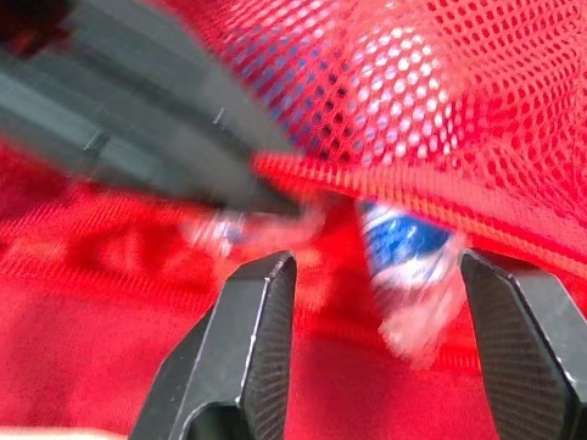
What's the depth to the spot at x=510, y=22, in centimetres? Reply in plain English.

12.9 cm, roughly.

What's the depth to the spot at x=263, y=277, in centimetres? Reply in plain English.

7.7 cm, roughly.

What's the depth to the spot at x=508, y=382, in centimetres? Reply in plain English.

7.0 cm, roughly.

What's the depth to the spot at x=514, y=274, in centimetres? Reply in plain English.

7.2 cm, roughly.

